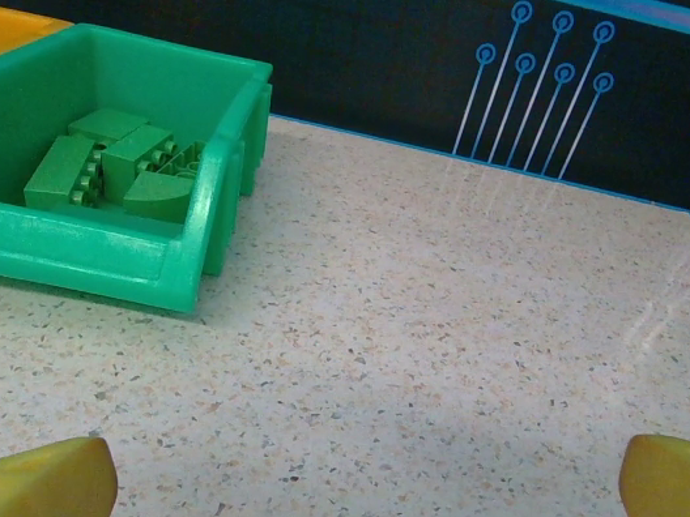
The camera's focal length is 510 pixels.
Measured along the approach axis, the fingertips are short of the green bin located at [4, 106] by 17.7 centimeters.
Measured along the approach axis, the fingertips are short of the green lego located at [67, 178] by 17.6 centimeters.
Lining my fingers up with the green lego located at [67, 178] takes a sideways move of 14.5 centimeters left.
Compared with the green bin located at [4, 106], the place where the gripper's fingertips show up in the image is lower.
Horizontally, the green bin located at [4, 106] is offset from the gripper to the left.
